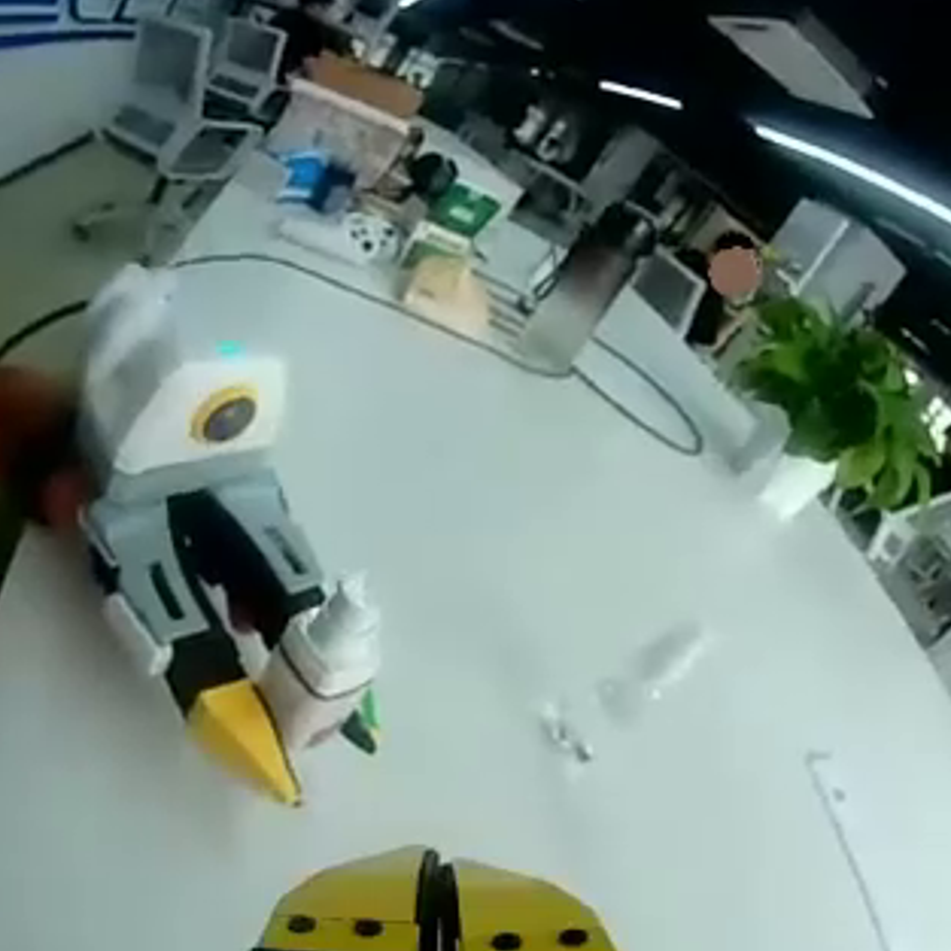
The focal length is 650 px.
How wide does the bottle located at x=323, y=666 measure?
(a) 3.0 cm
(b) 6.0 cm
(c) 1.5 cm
a
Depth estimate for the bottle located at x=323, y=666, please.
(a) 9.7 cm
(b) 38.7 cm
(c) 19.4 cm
c
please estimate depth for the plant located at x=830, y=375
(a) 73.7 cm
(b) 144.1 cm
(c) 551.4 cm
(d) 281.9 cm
a
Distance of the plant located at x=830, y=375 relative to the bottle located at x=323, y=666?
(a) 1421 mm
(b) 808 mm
b
